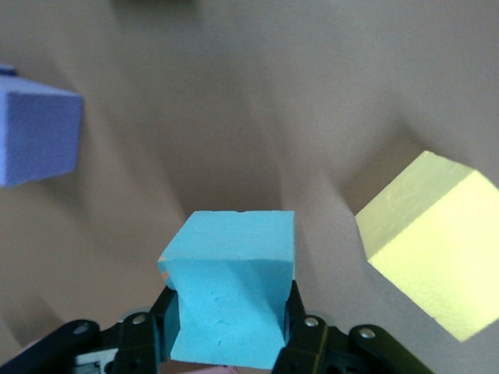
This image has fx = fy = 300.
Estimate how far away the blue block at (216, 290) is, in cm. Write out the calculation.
Real span ~ 5.0 cm
Edge pixels: (177, 290), (289, 290)
Span in pixels = 289 - 177 = 112 px
Depth = focal length * real span / span in pixels = 300 * 5.0 / 112 = 13.4 cm
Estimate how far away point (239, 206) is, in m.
0.217
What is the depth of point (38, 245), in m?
0.266
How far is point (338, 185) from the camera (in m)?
0.199
